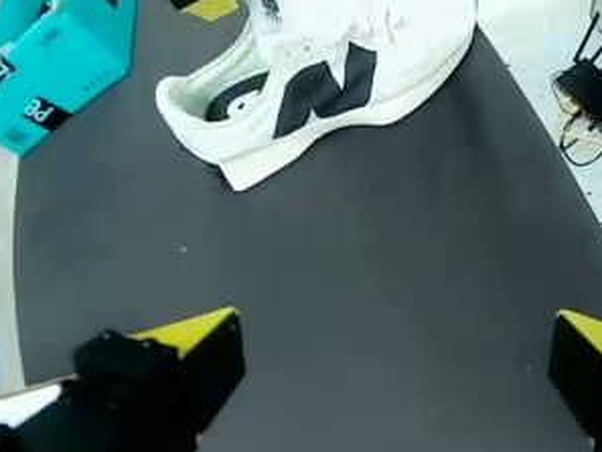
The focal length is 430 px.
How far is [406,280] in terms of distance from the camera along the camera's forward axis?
32.3cm

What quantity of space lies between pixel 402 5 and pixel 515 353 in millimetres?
297

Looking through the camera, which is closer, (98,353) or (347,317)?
(98,353)

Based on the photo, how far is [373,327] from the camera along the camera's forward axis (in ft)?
1.063

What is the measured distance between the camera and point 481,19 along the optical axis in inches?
46.38

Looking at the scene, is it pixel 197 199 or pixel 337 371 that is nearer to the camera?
pixel 337 371

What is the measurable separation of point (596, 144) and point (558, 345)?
0.980 metres

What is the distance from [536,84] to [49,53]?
1074 millimetres

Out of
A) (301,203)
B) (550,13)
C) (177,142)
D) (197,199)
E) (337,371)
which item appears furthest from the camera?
(550,13)

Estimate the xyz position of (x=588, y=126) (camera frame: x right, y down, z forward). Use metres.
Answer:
(0.693, -0.230, 0.846)

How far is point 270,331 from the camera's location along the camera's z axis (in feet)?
1.178

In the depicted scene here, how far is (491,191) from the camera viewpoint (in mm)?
311

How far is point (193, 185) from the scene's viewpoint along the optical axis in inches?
17.13

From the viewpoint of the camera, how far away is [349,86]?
1.085 feet

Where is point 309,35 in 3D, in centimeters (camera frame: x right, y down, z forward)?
(0.2, -14.3, 30.1)

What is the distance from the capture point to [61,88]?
52.6 cm

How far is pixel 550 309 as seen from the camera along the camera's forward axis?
272 millimetres

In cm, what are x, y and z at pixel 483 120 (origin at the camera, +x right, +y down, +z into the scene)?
(15.2, -8.8, 32.8)

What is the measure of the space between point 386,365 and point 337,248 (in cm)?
10.4

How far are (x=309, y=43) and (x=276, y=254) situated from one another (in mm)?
178

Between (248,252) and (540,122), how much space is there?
0.915 ft

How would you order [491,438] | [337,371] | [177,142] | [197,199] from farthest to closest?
[177,142] > [197,199] > [337,371] > [491,438]

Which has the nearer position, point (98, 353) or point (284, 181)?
point (98, 353)
